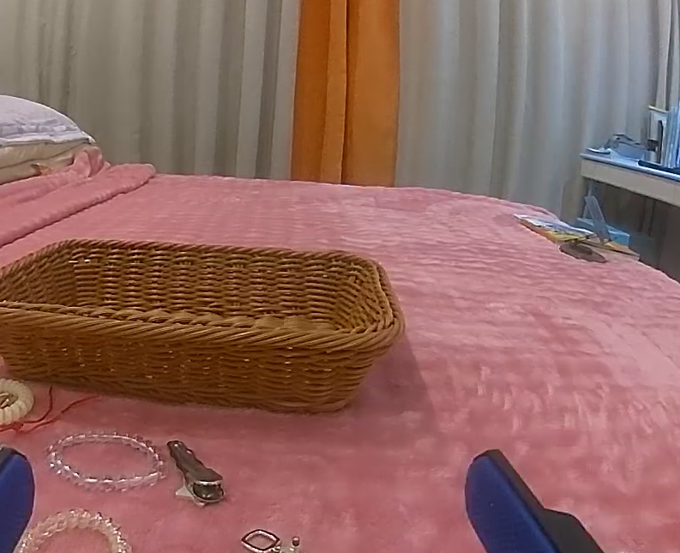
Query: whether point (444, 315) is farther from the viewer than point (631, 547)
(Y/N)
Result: Y
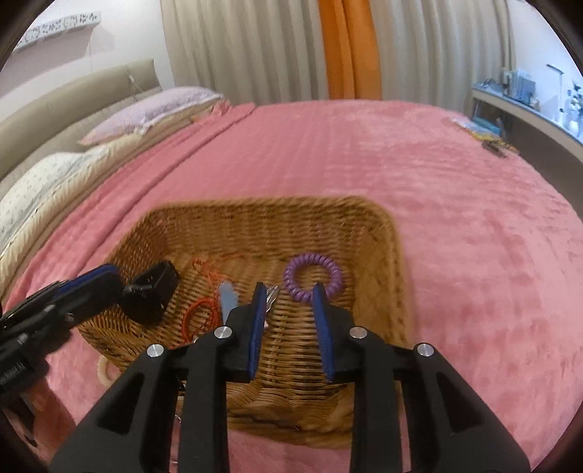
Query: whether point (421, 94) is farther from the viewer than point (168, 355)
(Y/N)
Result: Y
